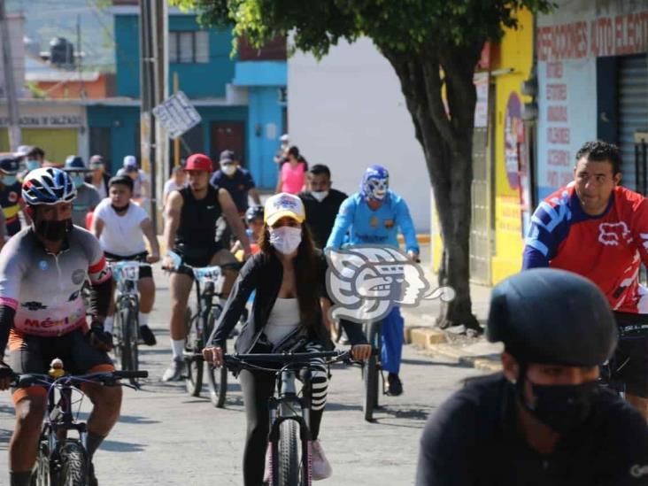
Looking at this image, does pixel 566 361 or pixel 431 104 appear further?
pixel 431 104

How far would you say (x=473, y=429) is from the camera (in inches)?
120

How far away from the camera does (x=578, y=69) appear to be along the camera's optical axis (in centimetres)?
1612

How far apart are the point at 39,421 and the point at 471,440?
3788 mm

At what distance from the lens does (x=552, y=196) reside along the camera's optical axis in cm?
709

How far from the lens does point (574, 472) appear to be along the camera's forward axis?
306cm

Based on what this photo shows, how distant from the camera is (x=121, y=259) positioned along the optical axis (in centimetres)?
1305

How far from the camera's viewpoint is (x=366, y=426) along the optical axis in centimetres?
1032

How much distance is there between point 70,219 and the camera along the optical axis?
22.2 ft

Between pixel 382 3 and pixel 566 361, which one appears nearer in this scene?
pixel 566 361

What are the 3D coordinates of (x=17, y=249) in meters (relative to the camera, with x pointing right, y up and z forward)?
(-1.39, -0.03, 6.62)

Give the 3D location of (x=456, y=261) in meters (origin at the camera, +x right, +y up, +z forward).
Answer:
(1.39, -0.19, 15.29)

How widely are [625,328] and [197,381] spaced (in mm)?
5316

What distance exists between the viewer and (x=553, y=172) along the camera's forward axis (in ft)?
55.8

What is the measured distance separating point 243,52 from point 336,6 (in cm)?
4736

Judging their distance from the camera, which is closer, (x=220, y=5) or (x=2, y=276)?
(x=2, y=276)

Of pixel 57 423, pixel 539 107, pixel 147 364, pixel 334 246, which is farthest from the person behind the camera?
pixel 539 107

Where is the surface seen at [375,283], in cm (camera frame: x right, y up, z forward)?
(30, -24, 848)

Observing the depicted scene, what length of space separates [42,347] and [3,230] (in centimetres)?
538

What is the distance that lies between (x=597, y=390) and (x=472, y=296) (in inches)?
601

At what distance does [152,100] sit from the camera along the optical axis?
28953 millimetres

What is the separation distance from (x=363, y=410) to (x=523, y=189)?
7.68 m

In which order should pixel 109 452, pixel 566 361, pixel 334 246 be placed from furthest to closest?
pixel 334 246 > pixel 109 452 > pixel 566 361
